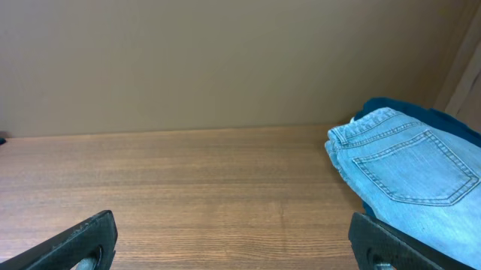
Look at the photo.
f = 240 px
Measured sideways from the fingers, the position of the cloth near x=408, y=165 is 27 cm right.
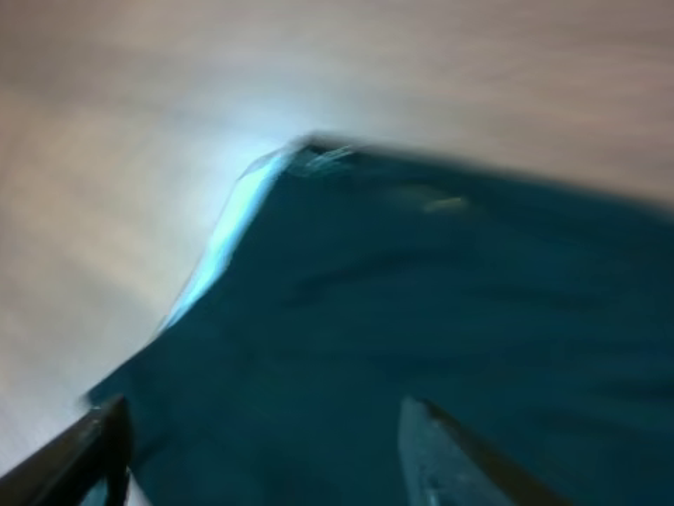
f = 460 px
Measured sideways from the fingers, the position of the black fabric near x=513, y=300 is 12 cm right.
